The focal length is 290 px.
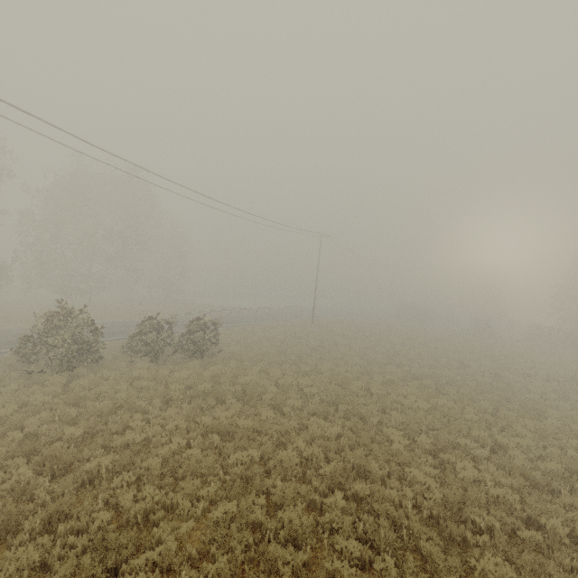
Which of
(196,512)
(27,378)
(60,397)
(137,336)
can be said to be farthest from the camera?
(137,336)

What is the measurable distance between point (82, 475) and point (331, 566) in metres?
6.18

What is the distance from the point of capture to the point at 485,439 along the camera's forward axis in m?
10.7

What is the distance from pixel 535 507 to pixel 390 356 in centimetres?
1546

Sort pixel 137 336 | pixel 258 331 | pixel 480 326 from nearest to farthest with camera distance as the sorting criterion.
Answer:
pixel 137 336
pixel 258 331
pixel 480 326

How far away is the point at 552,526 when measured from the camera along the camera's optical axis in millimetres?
6809

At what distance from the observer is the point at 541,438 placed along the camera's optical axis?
1151cm

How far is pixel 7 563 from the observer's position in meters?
4.66

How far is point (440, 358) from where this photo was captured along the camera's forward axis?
925 inches

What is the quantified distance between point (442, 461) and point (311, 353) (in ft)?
42.7

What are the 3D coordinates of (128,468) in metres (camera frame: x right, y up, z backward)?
(-4.21, -4.70, -7.58)

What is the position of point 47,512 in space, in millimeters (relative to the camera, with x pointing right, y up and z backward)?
(-5169, -4783, -6184)

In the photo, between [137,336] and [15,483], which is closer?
[15,483]

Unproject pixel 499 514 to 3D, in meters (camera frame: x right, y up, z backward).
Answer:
(5.12, -5.47, -7.02)

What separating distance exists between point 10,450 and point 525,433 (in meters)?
17.3

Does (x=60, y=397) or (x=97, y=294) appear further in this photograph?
(x=97, y=294)

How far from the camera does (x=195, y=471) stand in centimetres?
792

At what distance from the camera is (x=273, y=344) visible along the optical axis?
24297mm

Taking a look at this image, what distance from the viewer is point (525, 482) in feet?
28.8

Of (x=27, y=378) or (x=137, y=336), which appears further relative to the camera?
(x=137, y=336)
